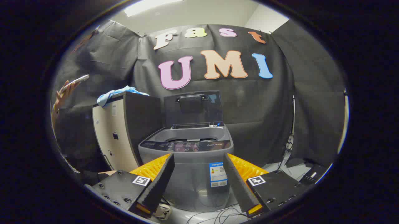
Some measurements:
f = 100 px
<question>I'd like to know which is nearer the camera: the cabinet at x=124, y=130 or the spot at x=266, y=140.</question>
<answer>cabinet at x=124, y=130</answer>
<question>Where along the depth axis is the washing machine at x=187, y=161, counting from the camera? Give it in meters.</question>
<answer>0.264</answer>
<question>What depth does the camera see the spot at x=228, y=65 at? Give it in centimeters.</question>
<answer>66.3</answer>
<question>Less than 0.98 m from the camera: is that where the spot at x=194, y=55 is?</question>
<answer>Yes.</answer>
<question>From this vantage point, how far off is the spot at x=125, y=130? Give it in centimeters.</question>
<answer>27.8</answer>
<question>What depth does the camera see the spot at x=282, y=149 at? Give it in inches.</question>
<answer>29.5</answer>
